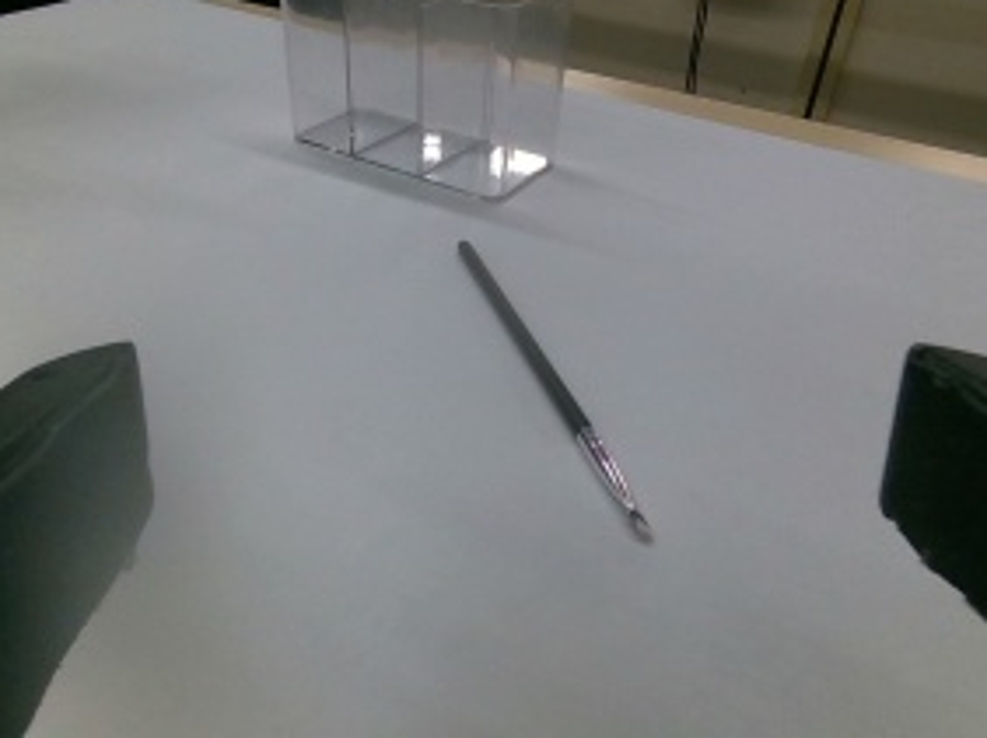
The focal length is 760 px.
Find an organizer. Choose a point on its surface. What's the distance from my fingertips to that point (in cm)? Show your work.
Where the fingertips would meet: at (505, 373), depth ≈ 11.2 cm
Organizer: at (425, 5), depth ≈ 30.8 cm
Forward = object depth - fingertip depth = 30.8 - 11.2 = 19.6 cm
Right of the fingertips ≈ -1.7 cm
Down from the fingertips ≈ -13.6 cm
Straight-line distance = sqrt(forward^2 + right^2 + down^2) = sqrt(19.6^2 + (-1.7)^2 + (-13.6)^2) = 23.9 cm
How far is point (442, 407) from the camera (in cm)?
22.9
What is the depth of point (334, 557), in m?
0.18
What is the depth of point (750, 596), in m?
0.18
